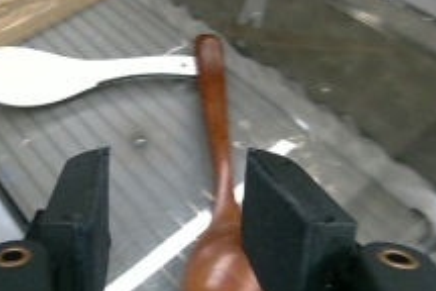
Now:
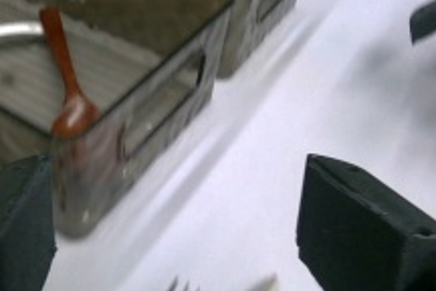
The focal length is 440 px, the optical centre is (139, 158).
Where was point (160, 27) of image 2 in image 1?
[376, 110]
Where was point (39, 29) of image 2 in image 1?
[192, 67]
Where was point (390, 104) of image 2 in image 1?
out of view
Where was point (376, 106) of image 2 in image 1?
out of view
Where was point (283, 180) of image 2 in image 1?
out of view
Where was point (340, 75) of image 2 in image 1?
out of view
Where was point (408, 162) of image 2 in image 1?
out of view
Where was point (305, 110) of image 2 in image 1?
out of view
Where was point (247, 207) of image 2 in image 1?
out of view
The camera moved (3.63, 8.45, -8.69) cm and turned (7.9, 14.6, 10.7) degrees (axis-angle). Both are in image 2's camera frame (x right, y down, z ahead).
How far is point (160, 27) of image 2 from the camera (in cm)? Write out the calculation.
Same point in image 1: (376, 110)
Lens distortion: small
Corrected for the turn = (376, 110) rotated by (-7.9, -14.6, -10.7) degrees = (239, 143)
Disparity in y = 143 - 27 = 116 px
Pixels from centre = 143 - 158 = -15 px
Depth = (focal length · move down - pixels from centre · move ahead) / disparity = (440 · 8.45 - (-15) · (-8.69)) / 116 = (3718 - 130.35) / 116 = 3587.65 / 116 = 30.9 cm
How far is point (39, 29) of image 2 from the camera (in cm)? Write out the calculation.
Same point in image 1: (192, 67)
Lens distortion: small
Corrected for the turn = (192, 67) rotated by (-7.9, -14.6, -10.7) degrees = (68, 131)
Disparity in y = 131 - 29 = 102 px
Pixels from centre = 131 - 158 = -27 px
Depth = (focal length · move down - pixels from centre · move ahead) / disparity = (440 · 8.45 - (-27) · (-8.69)) / 102 = (3718 - 234.63) / 102 = 3483.37 / 102 = 34.2 cm
